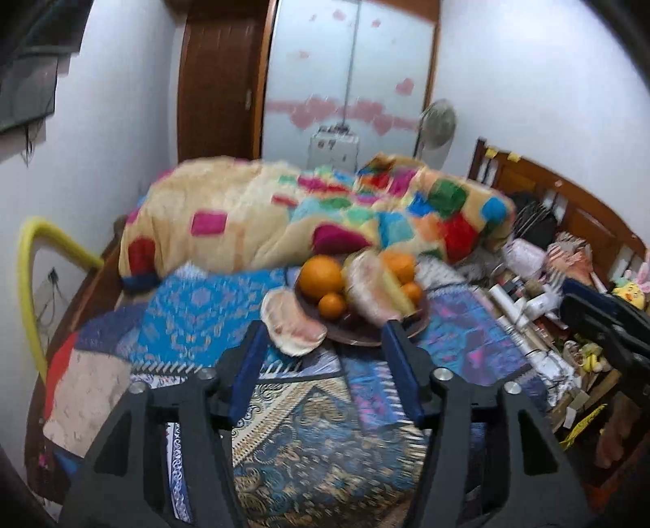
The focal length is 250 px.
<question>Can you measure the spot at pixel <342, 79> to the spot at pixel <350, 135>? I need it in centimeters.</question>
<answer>The distance is about 55.7 cm.</answer>
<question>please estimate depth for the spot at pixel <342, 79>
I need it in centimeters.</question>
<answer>Depth: 168.1 cm.</answer>
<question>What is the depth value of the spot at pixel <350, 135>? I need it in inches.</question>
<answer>It's 68.2 in away.</answer>
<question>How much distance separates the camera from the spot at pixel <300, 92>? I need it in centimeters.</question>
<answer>Roughly 169.7 cm.</answer>
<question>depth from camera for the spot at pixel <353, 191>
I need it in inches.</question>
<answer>It's roughly 41.6 in from the lens.</answer>
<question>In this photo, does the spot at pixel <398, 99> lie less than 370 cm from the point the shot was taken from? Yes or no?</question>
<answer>yes</answer>
